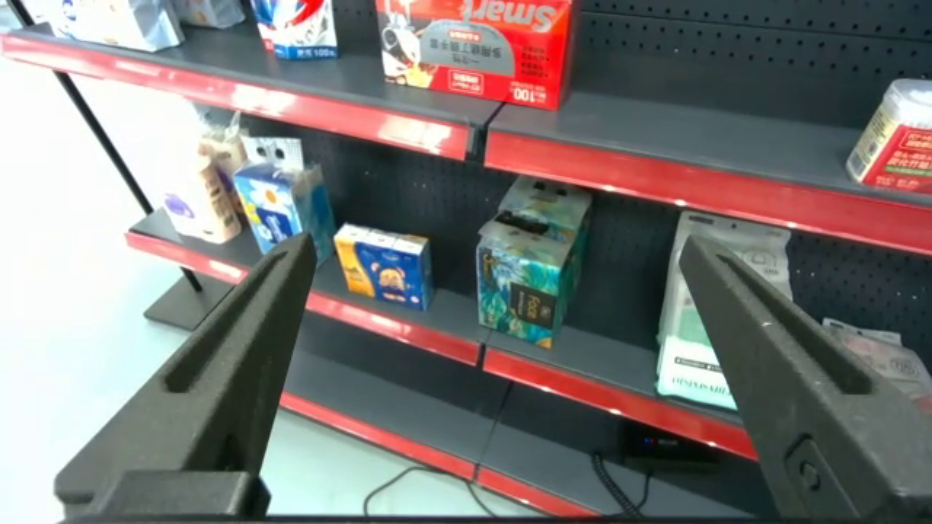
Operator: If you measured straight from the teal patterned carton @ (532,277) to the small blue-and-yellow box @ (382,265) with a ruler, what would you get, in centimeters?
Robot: 26.1 centimeters
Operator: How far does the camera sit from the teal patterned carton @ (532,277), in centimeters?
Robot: 69.9 centimeters
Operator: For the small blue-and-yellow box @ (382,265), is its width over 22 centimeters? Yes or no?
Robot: No
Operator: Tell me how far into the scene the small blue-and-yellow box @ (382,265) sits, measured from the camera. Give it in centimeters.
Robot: 80.2 centimeters
